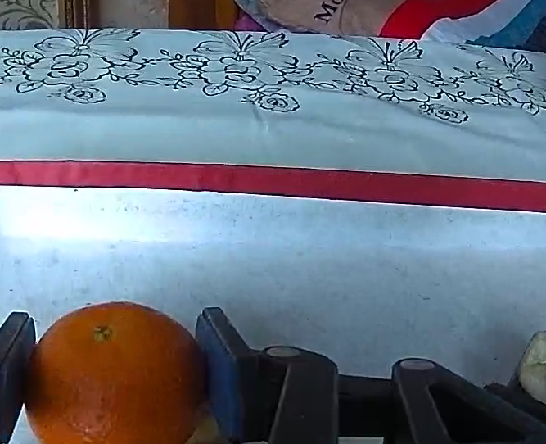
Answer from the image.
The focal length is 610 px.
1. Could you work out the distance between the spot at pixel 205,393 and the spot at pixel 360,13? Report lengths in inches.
34.8 in
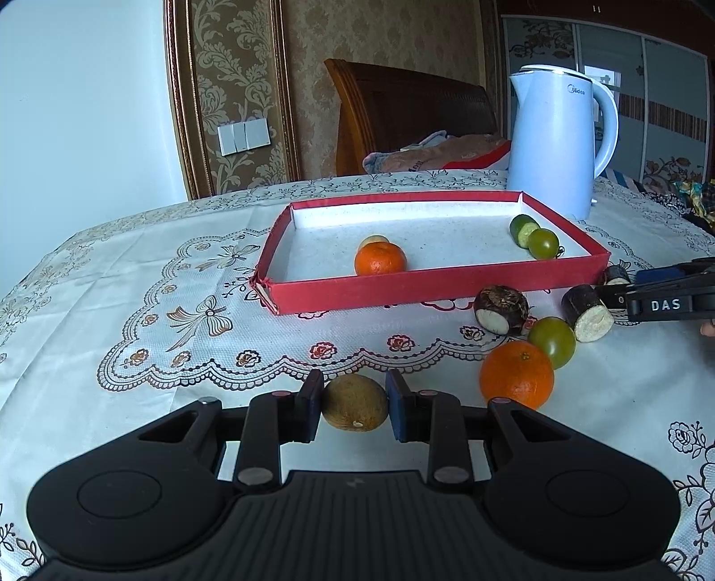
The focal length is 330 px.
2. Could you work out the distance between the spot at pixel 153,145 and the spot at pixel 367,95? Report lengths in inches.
33.0 in
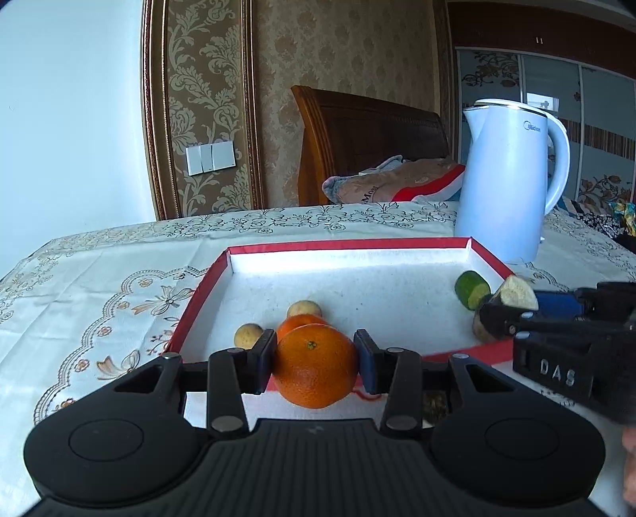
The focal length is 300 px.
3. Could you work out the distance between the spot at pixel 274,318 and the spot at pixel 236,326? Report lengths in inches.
1.4 in
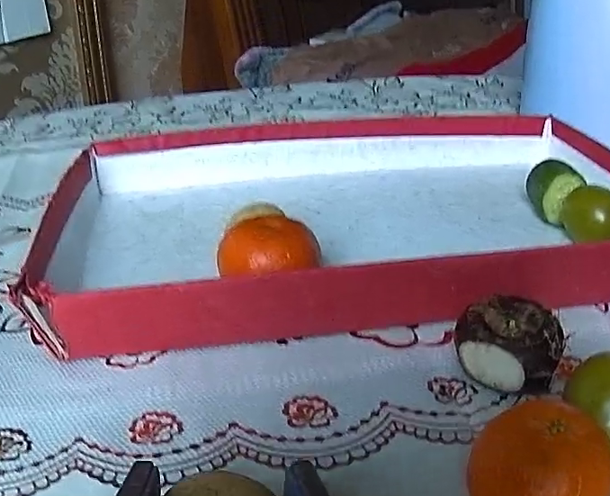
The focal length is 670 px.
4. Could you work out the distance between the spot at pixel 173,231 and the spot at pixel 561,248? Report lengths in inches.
7.9 in
